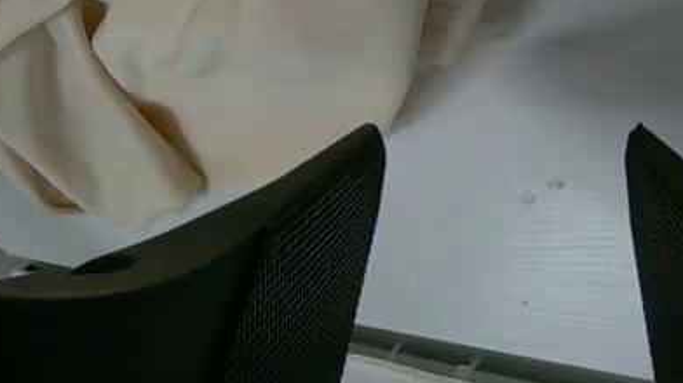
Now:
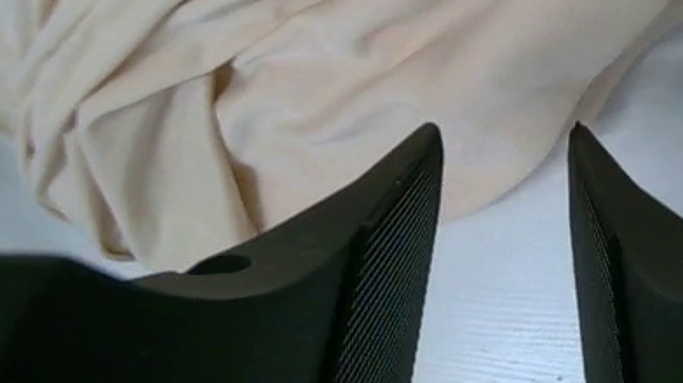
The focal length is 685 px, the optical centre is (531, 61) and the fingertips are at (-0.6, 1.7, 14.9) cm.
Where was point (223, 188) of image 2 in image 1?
[136, 133]
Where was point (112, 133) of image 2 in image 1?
out of view
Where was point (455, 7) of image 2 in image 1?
out of view
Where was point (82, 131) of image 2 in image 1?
out of view
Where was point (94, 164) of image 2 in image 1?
out of view
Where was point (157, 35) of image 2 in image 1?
out of view
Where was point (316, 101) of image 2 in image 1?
[172, 30]
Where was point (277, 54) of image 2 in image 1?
out of view
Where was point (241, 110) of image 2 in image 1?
[117, 46]
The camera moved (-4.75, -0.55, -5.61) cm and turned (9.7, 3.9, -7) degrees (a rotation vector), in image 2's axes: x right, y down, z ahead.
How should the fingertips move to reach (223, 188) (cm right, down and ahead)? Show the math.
In image 1: (136, 133)
Lens distortion: small
With the camera's turn undone = (136, 133) rotated by (-9.7, -3.9, 7) degrees = (45, 203)
Disparity in x = 45 - 223 = -178 px
Pixels from centre = 45 - 531 = -486 px
Depth = (focal length * move right - pixels from centre * move ahead) / disparity = (685 * (-4.75) - (-486) * (-5.61)) / (-178) = (-3253.75 - 2726.46) / (-178) = -5980.21 / (-178) = 33.6 cm
Right of the camera: about -15.3 cm
Down from the camera: about 6.3 cm
From the fingertips = (right, down, depth) - fingertips = (-15.3, 6.3, 33.6) - (-0.6, 1.7, 14.9) = (-14.7, 4.6, 18.7) cm
Would the fingertips close on that exact spot? no
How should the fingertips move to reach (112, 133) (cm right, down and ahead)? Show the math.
In image 1: out of view, so can't triangulate
Estimated depth: about 31.6 cm
Right of the camera: about -19.6 cm
Down from the camera: about 3.4 cm
From the fingertips = (right, down, depth) - fingertips = (-19.6, 3.4, 31.6) - (-0.6, 1.7, 14.9) = (-19.0, 1.7, 16.7) cm
Would the fingertips close on that exact spot? no
